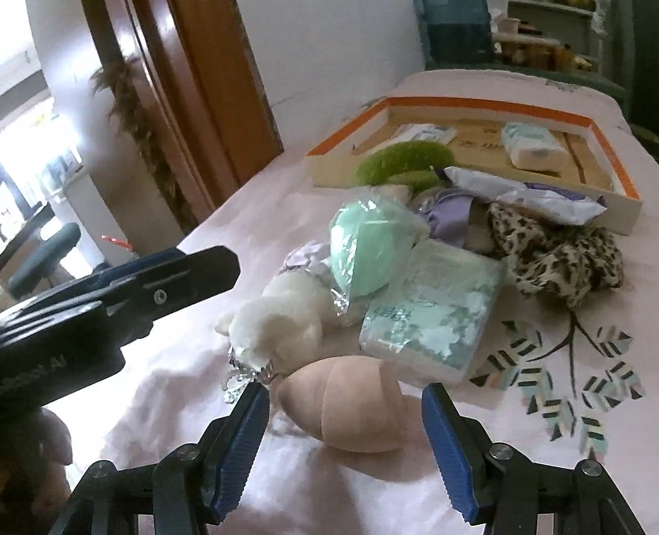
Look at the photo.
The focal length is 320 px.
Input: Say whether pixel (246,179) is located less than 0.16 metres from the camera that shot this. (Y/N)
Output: N
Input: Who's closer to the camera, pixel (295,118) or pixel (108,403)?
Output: pixel (108,403)
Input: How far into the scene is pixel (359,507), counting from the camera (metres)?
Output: around 0.102 metres
